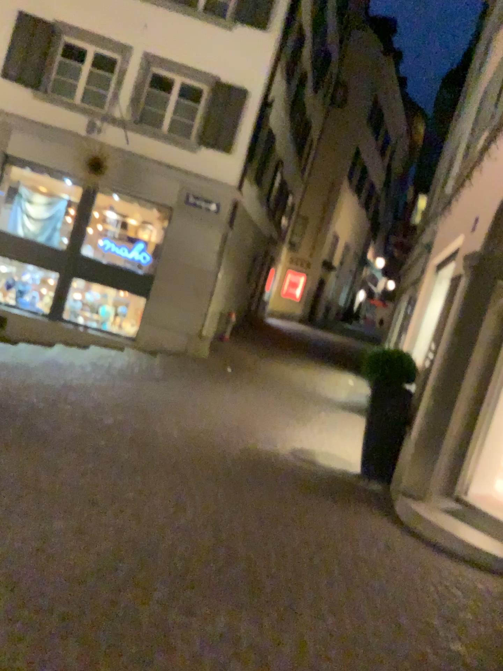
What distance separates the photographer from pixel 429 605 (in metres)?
3.16

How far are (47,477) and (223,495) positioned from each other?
1.28 metres

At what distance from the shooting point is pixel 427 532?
4.50 meters

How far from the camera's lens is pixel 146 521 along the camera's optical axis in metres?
3.39

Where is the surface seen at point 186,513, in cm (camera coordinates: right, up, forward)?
(-42, -122, 369)

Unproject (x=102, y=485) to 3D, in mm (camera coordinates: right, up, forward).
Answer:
(-1016, -1072, 3852)

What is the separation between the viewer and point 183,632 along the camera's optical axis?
90.7 inches

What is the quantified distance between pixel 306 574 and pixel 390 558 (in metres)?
0.89

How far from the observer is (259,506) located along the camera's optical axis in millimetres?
4223

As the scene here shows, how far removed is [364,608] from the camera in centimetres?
291

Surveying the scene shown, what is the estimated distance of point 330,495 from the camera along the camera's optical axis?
496 cm

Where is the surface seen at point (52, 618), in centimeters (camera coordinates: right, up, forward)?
(-76, -111, 215)

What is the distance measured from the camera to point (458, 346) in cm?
491

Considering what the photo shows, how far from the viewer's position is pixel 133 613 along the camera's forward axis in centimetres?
234

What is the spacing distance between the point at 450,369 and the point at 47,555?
3.65m
